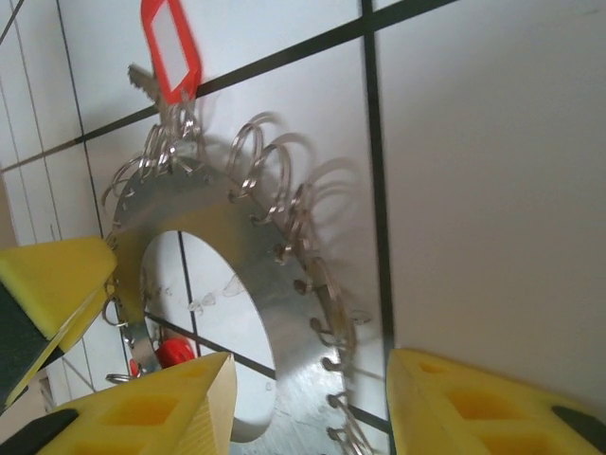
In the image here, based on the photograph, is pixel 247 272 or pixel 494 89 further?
pixel 247 272

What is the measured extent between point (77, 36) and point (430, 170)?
8.26 inches

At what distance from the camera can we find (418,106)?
0.077 m

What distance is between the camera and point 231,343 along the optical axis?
0.147m

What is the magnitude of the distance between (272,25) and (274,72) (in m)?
0.012

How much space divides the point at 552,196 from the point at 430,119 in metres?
0.027

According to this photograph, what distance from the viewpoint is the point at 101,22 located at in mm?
173

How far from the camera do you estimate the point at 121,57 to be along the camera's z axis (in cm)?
16.6

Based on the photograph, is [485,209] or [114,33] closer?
[485,209]

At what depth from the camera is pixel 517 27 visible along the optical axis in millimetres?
63

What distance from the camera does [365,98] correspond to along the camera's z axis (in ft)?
0.280

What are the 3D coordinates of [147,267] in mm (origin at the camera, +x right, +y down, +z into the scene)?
(-77, 18, 185)

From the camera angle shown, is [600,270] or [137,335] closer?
[600,270]

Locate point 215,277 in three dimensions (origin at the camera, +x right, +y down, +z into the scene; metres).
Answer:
(-0.034, 0.018, 0.145)

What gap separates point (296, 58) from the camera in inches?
3.82

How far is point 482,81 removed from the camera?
0.068m

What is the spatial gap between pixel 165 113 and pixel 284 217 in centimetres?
7.3
